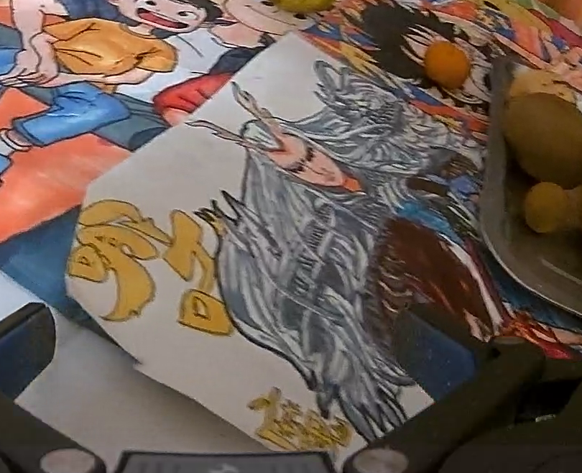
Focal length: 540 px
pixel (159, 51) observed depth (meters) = 0.283
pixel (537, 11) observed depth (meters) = 0.637
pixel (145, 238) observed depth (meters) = 0.178
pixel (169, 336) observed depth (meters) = 0.156
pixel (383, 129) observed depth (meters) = 0.291
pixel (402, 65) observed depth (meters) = 0.370
